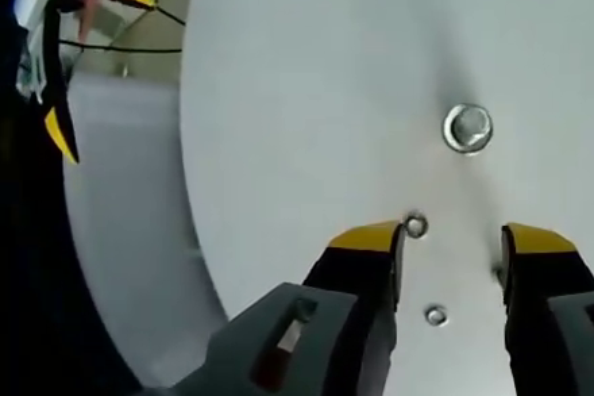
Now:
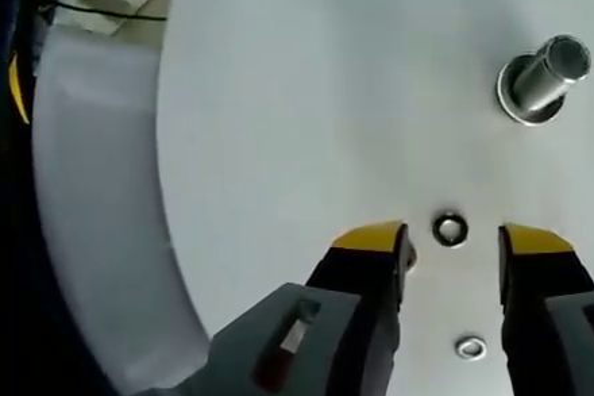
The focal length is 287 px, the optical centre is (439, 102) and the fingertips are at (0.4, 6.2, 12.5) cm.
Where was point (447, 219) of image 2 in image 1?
[413, 219]
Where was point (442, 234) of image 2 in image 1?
[409, 230]
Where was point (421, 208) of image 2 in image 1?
[398, 210]
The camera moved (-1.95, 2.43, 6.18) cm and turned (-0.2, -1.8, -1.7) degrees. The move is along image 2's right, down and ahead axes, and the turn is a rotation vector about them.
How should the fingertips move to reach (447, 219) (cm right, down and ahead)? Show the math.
Same point in image 1: (413, 219)
Lens distortion: too large to triangulate
Depth ≈ 14.4 cm
Right of the camera ≈ 0.4 cm
Down from the camera ≈ 6.2 cm
From the fingertips = (right, down, depth) − fingertips = (0.4, 6.2, 14.4) − (0.4, 6.2, 12.5) = (0.0, 0.0, 1.9) cm
If I closed now, would that point be between the fingertips? no
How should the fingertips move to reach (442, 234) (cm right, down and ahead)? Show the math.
Same point in image 1: (409, 230)
Lens distortion: too large to triangulate
Depth ≈ 14.4 cm
Right of the camera ≈ 0.1 cm
Down from the camera ≈ 7.1 cm
From the fingertips = (right, down, depth) − fingertips = (0.1, 7.1, 14.4) − (0.4, 6.2, 12.5) = (-0.3, 0.9, 1.9) cm
If I closed now, would that point be between the fingertips? no
